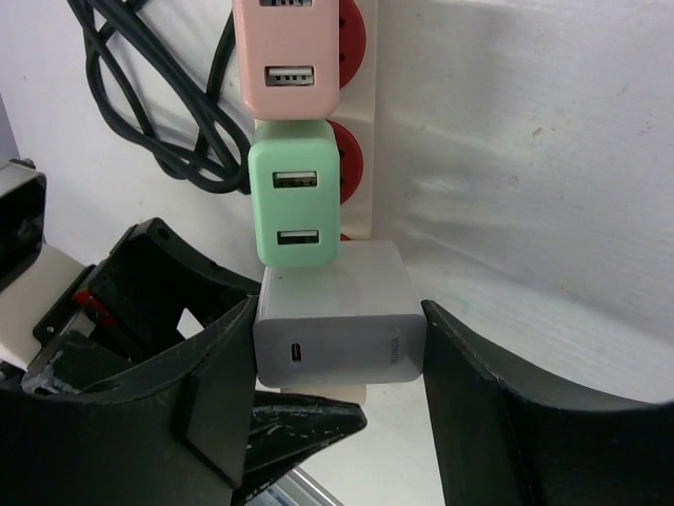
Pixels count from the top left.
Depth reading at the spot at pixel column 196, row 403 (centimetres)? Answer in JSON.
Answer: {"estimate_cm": 8.0}
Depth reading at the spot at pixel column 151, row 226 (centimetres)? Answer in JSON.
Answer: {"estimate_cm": 21.2}
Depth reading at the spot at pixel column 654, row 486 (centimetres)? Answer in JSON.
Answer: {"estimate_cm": 3.9}
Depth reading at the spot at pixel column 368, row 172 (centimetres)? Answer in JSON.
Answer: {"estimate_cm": 16.1}
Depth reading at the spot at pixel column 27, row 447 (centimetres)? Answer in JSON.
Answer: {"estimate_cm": 4.4}
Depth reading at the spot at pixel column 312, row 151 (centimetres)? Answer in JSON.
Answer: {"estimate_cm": 11.5}
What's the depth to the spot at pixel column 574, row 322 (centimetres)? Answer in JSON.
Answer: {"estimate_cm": 16.2}
